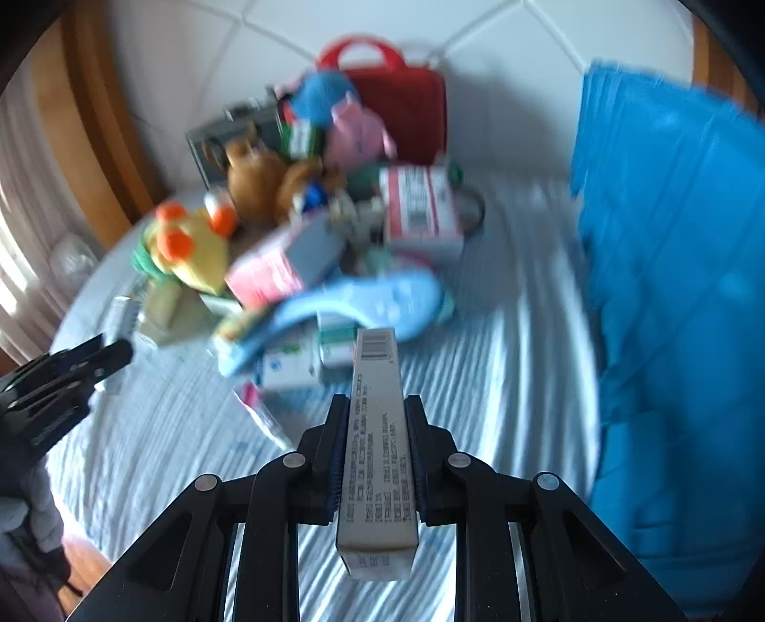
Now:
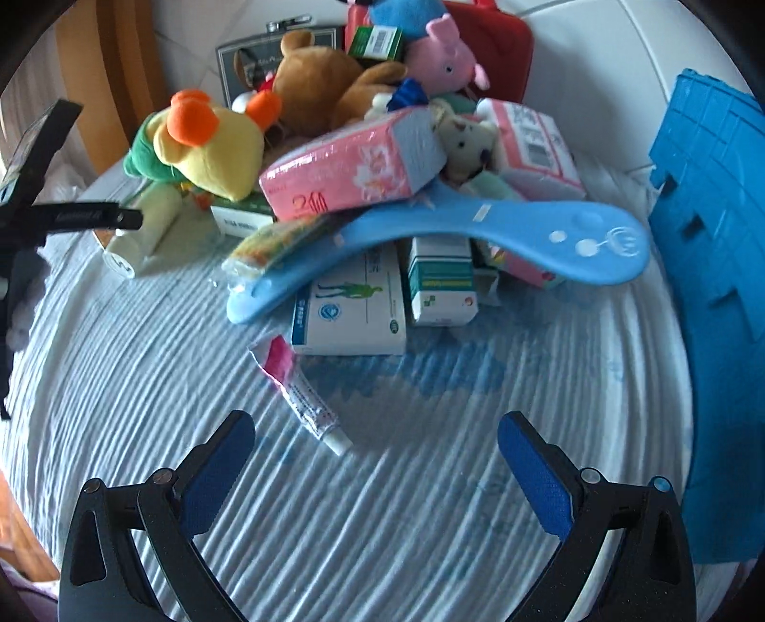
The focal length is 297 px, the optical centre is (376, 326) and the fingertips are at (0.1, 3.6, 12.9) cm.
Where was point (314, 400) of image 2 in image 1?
[269, 418]
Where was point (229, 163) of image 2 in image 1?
[206, 267]
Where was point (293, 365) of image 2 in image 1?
[258, 399]
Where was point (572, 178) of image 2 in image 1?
[450, 231]
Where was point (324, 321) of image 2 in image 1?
[273, 371]
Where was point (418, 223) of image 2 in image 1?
[316, 304]
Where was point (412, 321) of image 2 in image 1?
[324, 366]
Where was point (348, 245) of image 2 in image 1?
[282, 322]
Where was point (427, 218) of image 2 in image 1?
[321, 300]
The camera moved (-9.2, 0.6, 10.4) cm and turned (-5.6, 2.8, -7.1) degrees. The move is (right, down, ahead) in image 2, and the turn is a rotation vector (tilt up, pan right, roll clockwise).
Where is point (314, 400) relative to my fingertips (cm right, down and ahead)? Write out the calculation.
Same point in image 1: (269, 418)
Lens distortion: too large to triangulate
Depth: about 16.1 cm
Right of the camera: about -3.5 cm
Down from the camera: about 4.2 cm
Offset = (right, down, depth) - fingertips = (-3.5, 4.2, 16.1) - (0.1, 3.6, 12.9) = (-3.6, 0.6, 3.2) cm
Would the fingertips close on that exact spot? no
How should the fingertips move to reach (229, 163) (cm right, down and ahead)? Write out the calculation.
Same point in image 1: (206, 267)
Lens distortion: too large to triangulate
Depth: about 18.4 cm
Right of the camera: about -11.4 cm
Down from the camera: about -12.6 cm
Offset = (right, down, depth) - fingertips = (-11.4, -12.6, 18.4) - (0.1, 3.6, 12.9) = (-11.5, -16.2, 5.5) cm
Would the fingertips close on that exact spot? no
